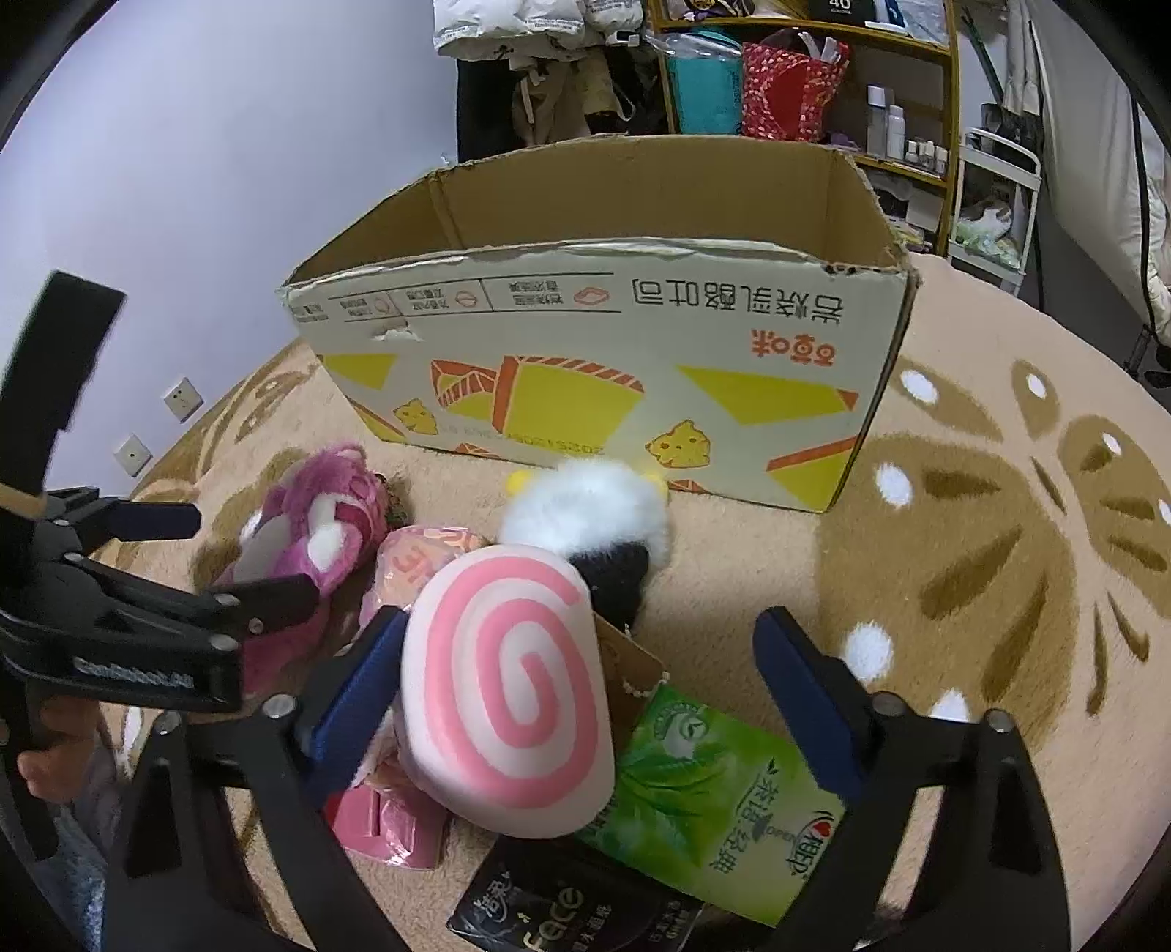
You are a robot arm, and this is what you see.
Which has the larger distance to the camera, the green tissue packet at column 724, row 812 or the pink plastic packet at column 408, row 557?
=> pink plastic packet
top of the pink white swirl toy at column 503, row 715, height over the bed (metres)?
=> 0.064
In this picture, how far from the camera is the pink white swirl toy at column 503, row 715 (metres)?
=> 0.095
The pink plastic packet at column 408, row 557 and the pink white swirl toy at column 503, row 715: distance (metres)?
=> 0.088
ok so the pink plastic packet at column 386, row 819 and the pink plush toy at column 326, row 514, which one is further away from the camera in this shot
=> pink plush toy
